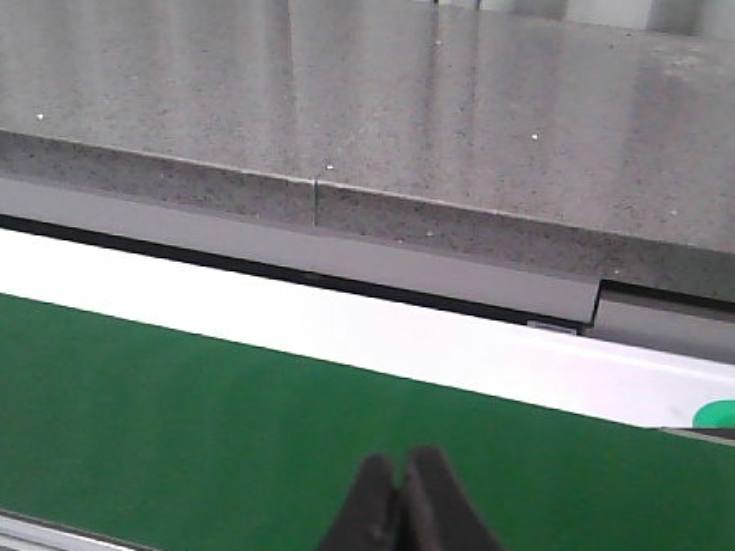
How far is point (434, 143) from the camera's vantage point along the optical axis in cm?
68.8

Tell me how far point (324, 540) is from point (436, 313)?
54.9 cm

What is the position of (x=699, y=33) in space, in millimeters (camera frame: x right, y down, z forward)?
(469, -341, 1139)

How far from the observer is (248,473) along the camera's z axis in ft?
1.25

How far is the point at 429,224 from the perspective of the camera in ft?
1.96

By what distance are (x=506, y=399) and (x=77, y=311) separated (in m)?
0.26

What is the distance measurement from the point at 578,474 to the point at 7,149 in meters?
0.51

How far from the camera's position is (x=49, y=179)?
66.6 cm

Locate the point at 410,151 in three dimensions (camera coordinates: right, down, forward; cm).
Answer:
(3.5, -10.3, 67.0)

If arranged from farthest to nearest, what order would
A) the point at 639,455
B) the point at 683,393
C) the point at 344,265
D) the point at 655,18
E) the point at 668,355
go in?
the point at 655,18 > the point at 344,265 > the point at 668,355 > the point at 683,393 > the point at 639,455

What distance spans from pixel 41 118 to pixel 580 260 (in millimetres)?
444

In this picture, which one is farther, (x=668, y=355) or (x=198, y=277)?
(x=198, y=277)

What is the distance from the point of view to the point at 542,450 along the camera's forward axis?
0.40 meters

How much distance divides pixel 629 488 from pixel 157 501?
0.728 ft

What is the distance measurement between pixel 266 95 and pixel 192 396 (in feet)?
1.33

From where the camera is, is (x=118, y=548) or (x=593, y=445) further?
(x=593, y=445)

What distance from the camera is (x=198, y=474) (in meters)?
0.38

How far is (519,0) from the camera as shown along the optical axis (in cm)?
115.2

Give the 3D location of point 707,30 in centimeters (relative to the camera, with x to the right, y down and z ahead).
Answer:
(47.7, -34.4, 113.1)

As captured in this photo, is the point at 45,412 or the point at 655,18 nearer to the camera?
the point at 45,412

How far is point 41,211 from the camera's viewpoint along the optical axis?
0.69m

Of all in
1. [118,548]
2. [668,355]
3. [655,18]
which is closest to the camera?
[118,548]

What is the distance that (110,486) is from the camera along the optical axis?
0.37m
